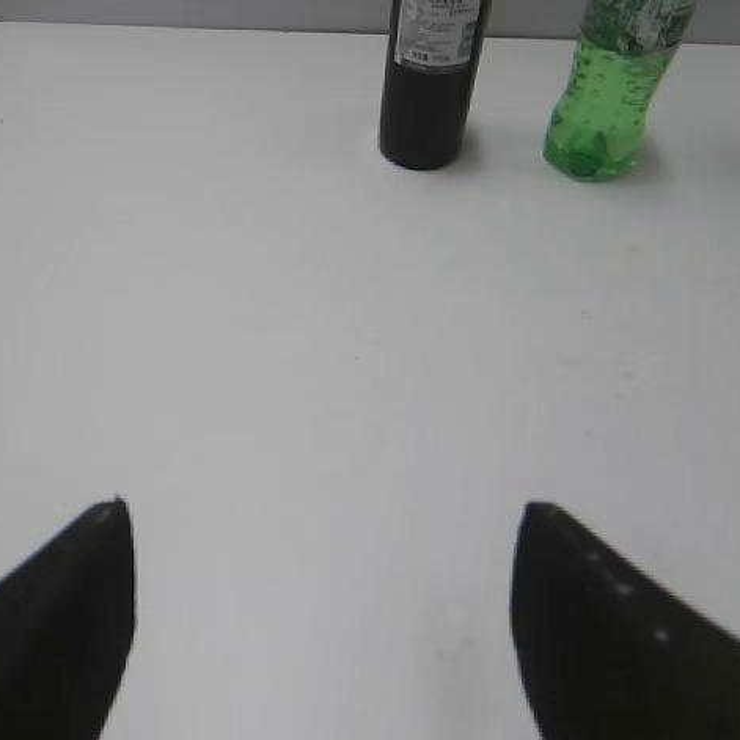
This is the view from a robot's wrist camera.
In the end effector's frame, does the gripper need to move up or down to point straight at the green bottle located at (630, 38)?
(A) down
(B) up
(B) up
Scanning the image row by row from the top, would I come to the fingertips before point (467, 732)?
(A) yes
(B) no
(A) yes
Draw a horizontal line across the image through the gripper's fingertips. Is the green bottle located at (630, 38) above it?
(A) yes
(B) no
(A) yes
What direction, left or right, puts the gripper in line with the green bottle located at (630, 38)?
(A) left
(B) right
(B) right
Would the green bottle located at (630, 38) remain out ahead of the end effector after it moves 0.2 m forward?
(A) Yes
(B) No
(A) Yes
